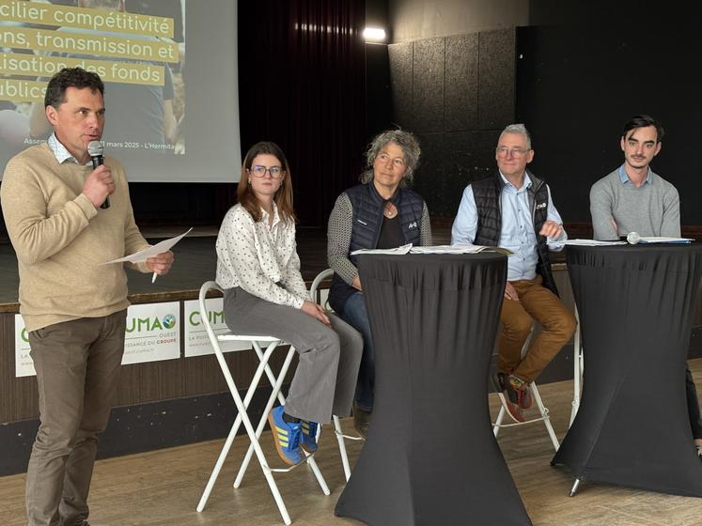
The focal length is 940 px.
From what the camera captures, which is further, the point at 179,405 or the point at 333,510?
the point at 179,405

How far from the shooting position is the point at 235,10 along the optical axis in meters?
9.38

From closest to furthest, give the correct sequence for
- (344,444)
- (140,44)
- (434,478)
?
(434,478) → (344,444) → (140,44)

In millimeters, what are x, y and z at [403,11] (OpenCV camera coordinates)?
(633, -3022, 11359)

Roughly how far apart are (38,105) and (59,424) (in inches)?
233

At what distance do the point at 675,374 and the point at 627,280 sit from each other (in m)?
0.39

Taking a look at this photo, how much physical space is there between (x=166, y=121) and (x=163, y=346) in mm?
5252

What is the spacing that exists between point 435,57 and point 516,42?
1.16 metres

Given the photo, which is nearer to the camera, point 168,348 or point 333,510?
point 333,510

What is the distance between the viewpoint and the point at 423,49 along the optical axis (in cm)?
1111

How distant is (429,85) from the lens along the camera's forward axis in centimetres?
1100

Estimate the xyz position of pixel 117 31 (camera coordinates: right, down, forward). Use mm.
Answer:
(-2041, -2021, 8242)

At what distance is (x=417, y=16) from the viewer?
36.5 feet

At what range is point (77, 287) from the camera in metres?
2.54

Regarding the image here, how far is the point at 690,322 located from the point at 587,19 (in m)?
6.67

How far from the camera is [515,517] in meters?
2.98

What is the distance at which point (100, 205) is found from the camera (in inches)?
96.5

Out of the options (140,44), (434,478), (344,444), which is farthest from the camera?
(140,44)

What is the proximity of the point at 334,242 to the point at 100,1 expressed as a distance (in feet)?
17.9

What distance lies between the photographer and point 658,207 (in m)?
3.98

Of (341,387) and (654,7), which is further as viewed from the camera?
(654,7)

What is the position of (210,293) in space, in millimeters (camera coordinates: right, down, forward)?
(-603, 131, 4039)

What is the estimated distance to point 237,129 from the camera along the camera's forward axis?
31.1 ft
